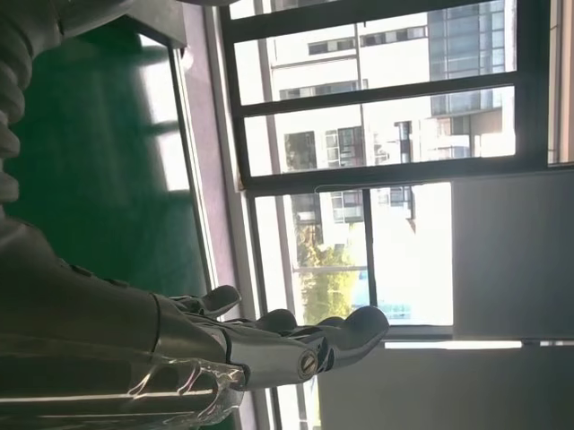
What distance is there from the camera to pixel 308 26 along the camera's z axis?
312.0 cm

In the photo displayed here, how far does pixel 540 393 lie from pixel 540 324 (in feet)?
1.733

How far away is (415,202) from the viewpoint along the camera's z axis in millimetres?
3208

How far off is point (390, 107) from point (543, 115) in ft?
3.543

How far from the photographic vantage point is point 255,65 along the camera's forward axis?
3362 millimetres

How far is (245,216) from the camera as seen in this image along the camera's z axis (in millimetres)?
3451

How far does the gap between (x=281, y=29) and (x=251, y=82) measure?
1.643 ft

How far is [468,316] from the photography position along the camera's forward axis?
3.026 meters

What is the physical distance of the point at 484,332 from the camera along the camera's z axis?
300.8 centimetres

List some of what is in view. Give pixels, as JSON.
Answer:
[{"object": "belt", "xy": [110, 179]}]

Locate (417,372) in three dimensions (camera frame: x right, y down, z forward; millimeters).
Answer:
(1048, 1267, 3085)

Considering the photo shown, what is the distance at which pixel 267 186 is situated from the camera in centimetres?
345.7

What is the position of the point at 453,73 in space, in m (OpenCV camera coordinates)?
(1.259, -1.077, 2.938)

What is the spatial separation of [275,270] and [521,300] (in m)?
2.029

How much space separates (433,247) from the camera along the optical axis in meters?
3.224
